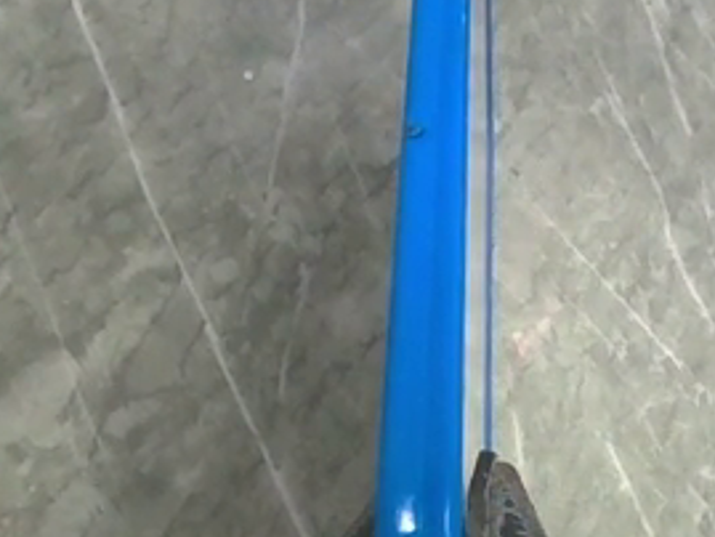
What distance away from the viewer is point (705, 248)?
467mm

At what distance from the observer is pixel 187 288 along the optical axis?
31.5 centimetres

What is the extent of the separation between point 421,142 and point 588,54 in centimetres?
40.9

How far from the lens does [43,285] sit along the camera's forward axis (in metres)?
0.29

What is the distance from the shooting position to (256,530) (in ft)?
0.95

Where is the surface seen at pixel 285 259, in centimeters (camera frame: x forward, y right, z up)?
(33.9, -1.9, 0.2)

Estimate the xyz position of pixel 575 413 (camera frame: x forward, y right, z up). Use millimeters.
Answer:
(373, 73, -48)

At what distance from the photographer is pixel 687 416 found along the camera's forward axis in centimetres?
40.7

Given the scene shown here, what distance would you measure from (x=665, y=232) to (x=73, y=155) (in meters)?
0.24

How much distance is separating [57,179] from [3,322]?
0.05m

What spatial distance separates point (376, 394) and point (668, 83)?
0.26 metres

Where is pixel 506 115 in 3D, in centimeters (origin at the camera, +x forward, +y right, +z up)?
(43.4, 5.7, 5.7)

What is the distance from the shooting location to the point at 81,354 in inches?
11.36

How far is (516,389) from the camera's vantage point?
36.4cm

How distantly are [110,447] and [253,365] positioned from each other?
0.05 metres

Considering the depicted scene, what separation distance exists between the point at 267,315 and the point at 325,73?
10.1 centimetres

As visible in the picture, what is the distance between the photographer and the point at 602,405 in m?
0.38

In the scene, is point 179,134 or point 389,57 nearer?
point 179,134

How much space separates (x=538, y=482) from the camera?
13.75 inches
